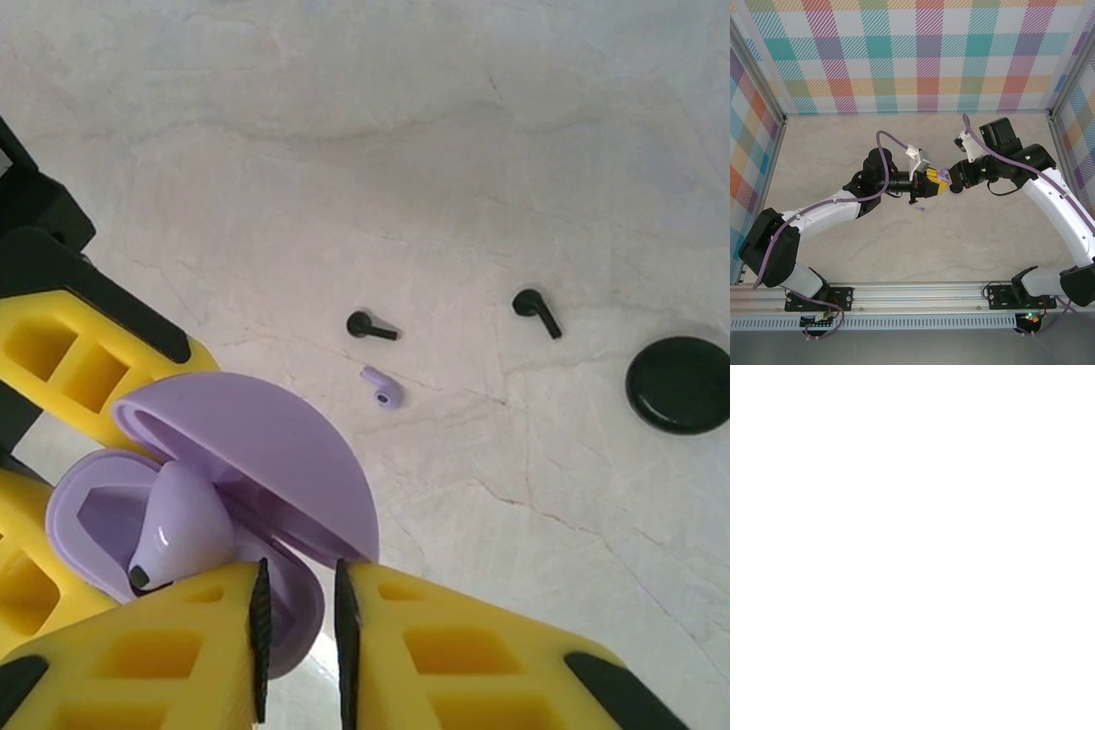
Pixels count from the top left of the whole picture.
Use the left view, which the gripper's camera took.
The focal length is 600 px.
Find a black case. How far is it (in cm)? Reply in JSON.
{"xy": [683, 384], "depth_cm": 28.8}
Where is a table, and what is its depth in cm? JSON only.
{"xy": [542, 183], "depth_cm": 35.0}
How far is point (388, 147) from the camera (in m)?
0.393
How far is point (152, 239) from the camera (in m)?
0.454
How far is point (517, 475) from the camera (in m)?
0.327
